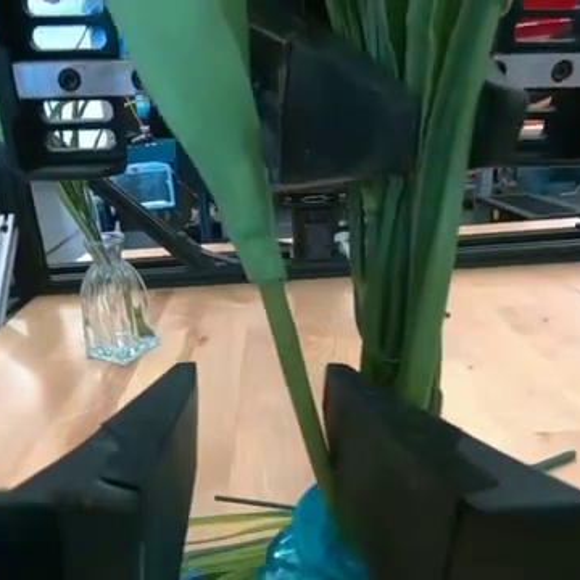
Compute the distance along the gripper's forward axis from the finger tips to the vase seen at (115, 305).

Approx. 340 mm

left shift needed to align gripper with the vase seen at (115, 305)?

Yes

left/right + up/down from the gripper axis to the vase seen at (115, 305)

104 mm to the left, 121 mm down

